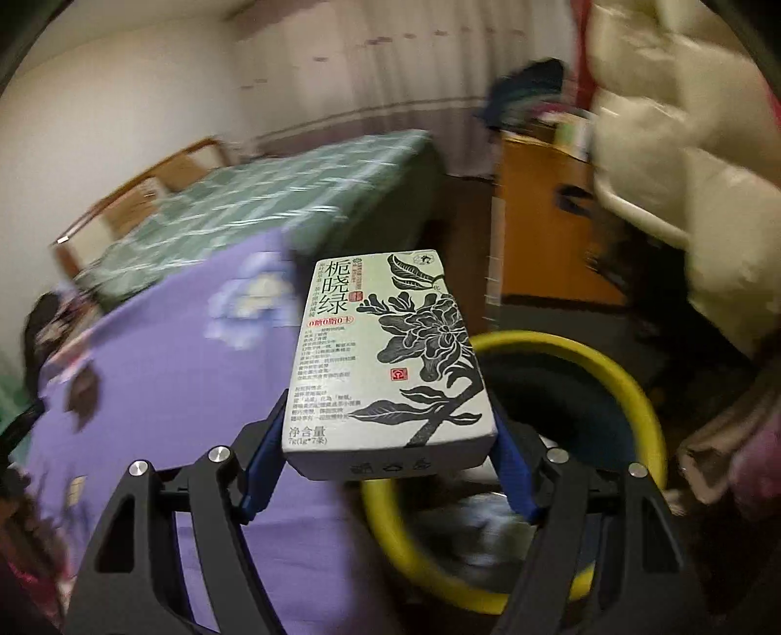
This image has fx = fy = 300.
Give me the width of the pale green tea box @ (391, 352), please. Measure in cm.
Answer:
6.8 centimeters or so.
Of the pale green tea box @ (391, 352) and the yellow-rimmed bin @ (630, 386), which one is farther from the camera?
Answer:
The yellow-rimmed bin lies farther out.
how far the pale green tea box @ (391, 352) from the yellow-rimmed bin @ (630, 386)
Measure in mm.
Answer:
The distance is about 226 millimeters.
